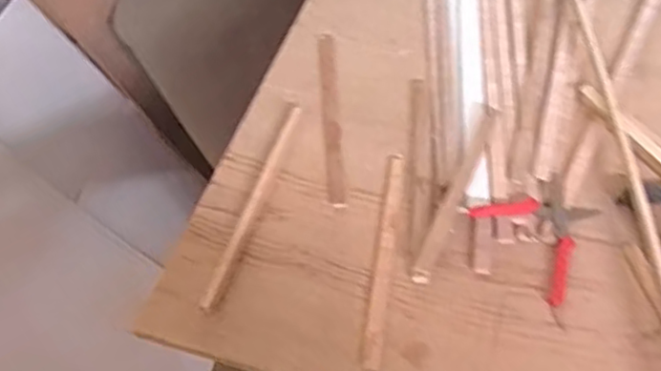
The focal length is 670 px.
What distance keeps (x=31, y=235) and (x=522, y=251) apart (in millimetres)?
1078

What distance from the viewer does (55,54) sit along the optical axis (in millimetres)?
1791

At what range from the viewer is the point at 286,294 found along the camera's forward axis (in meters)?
0.874

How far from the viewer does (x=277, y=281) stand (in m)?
0.888

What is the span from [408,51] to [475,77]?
14.8 cm

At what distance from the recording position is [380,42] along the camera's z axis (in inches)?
46.84

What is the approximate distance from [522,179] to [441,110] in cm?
19.0

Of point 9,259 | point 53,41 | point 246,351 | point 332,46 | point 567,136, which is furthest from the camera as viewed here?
point 53,41

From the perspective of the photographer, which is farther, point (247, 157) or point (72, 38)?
point (72, 38)

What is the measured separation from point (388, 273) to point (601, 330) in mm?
270

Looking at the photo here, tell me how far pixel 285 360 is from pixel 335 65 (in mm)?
538

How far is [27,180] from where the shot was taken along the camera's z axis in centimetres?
145.7

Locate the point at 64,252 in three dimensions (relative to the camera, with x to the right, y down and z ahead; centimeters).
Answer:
(-59.0, 14.8, 148.5)

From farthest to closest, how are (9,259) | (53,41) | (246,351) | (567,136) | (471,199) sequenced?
1. (53,41)
2. (9,259)
3. (567,136)
4. (471,199)
5. (246,351)

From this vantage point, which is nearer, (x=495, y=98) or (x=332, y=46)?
(x=495, y=98)

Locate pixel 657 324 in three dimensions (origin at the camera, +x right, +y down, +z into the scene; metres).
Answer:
(0.395, 0.168, 0.811)

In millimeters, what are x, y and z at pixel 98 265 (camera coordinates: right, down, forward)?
(-520, 180, 1502)

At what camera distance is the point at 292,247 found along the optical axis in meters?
0.927

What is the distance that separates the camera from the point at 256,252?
3.006 ft

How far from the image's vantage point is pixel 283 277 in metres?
0.894

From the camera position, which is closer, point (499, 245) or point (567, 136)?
point (499, 245)

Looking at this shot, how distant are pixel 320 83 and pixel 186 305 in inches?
17.52

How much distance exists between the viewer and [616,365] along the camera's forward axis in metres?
0.796
